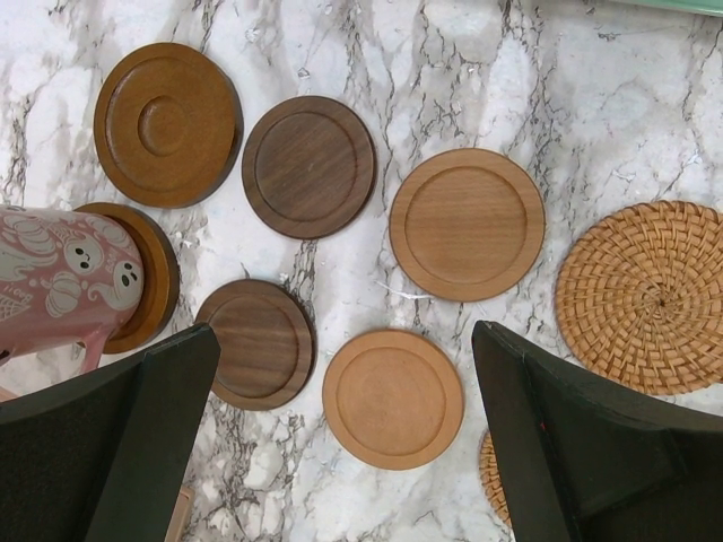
Distance from camera: which is greater, point (625, 449) or point (329, 233)?
A) point (329, 233)
B) point (625, 449)
A
For this image, determine the depth of point (555, 87).
A) 25.0 centimeters
B) 45.8 centimeters
A
Camera-to-point (412, 475) range?
A) 28.4 centimeters
B) 74.2 centimeters
C) 120.0 centimeters
D) 45.9 centimeters
A
depth check: point (15, 173) beyond point (395, 430)?
A) Yes
B) No
A
what is distance of point (207, 219) to the camera
A) 60.4 centimeters
B) 30.5 centimeters
C) 119.5 centimeters
B
Please give distance of point (625, 449) from point (412, 475).
A) 12.3 centimeters
B) 47.3 centimeters
C) 6.3 centimeters
D) 24.2 centimeters
D
distance point (555, 87) and point (207, 219)
A) 23.4 centimeters
B) 14.3 centimeters
C) 5.4 centimeters
D) 8.8 centimeters
A
Measure point (395, 430) to point (15, 173), straight line.
A) 34.7 centimeters
B) 57.0 centimeters
A
